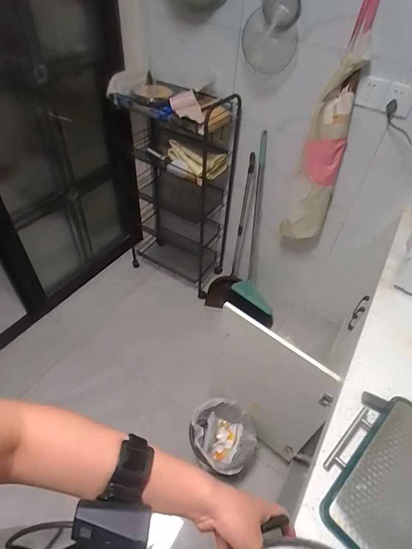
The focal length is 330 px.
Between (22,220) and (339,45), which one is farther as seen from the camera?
(22,220)

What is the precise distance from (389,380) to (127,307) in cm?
136.8

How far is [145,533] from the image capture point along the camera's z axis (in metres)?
0.298

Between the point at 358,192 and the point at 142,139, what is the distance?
1.020 metres

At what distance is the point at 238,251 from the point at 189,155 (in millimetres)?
582

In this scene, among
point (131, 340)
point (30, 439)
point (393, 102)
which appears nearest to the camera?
point (30, 439)

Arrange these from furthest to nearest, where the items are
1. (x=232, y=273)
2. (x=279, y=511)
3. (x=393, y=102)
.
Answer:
(x=232, y=273) > (x=393, y=102) > (x=279, y=511)

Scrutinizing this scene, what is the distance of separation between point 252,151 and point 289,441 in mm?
1141

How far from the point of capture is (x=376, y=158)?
118.0 centimetres

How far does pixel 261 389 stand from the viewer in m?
1.325

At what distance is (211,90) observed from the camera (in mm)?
1278

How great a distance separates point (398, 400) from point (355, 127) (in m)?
0.912

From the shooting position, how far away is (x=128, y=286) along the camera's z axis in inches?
74.67

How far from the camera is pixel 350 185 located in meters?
1.275

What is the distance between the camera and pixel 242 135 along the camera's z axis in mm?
1360

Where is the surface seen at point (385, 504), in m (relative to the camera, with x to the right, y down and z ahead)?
(0.309, 0.397, 0.563)

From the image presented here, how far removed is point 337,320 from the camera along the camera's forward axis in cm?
174.8

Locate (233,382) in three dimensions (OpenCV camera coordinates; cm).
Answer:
(12.1, 46.6, 141.4)

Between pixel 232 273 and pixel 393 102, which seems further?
pixel 232 273

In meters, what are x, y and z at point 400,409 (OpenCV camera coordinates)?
(0.389, 0.269, 0.652)

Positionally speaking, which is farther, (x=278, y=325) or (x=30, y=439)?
(x=278, y=325)

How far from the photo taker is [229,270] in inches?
72.77

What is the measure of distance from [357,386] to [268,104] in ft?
3.378
